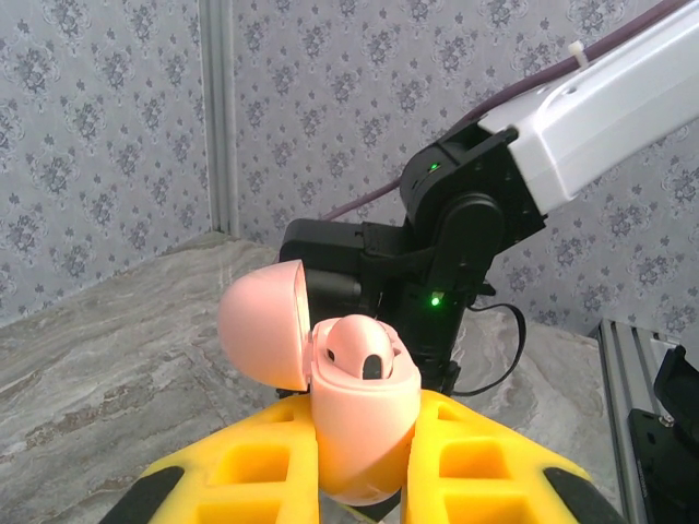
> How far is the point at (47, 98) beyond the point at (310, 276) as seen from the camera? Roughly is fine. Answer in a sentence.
The gap is 284 millimeters.
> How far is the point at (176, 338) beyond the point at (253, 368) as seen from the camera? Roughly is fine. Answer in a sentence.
The gap is 467 millimeters.
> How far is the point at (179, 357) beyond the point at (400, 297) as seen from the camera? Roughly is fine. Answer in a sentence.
The gap is 243 millimeters.
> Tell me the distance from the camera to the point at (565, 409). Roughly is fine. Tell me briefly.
About 489 millimeters from the camera.
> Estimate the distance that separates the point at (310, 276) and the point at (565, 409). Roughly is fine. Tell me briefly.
~389 millimeters
